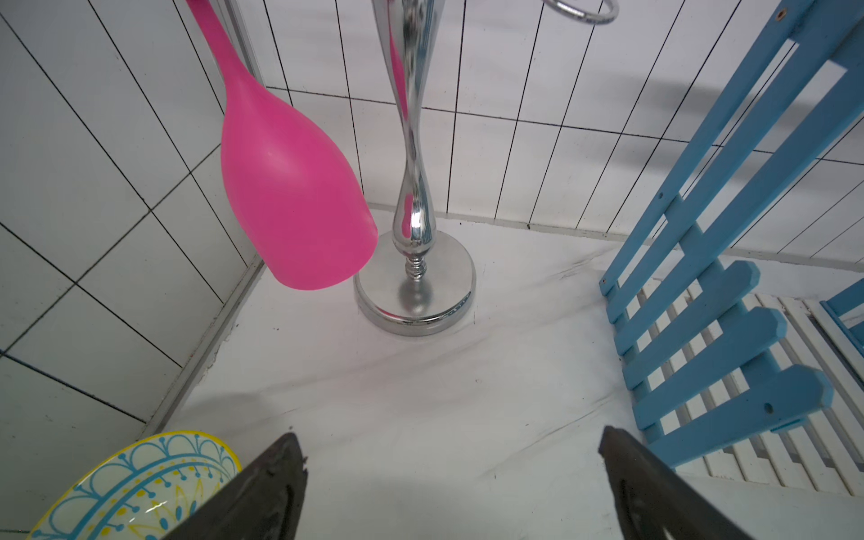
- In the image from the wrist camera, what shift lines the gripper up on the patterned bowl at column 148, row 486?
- Move 212 mm to the left and 138 mm down.
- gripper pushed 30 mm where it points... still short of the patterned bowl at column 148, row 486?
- Yes
